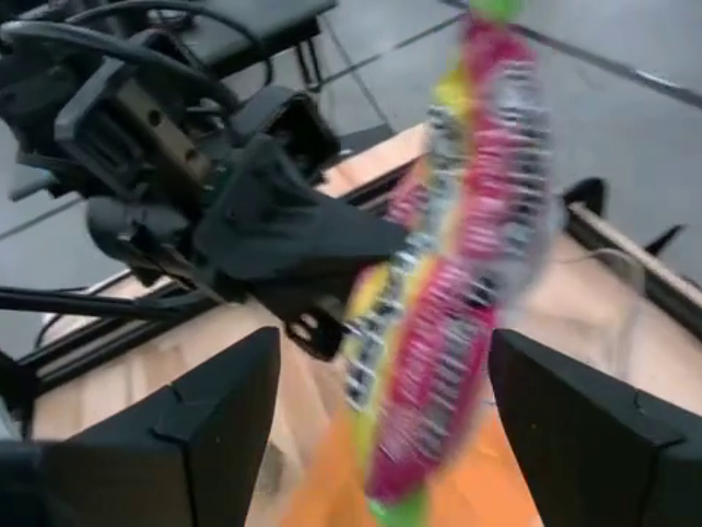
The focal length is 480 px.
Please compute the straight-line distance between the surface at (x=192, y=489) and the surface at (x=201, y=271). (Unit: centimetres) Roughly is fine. Roughly 16 cm.
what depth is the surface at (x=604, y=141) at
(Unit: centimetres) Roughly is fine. It's about 203 cm away.
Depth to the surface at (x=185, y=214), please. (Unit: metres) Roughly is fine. Around 0.20 m.
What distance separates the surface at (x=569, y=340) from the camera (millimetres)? Close to 502 mm.
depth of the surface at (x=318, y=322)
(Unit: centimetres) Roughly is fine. About 27 cm.
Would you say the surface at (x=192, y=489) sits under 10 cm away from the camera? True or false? True
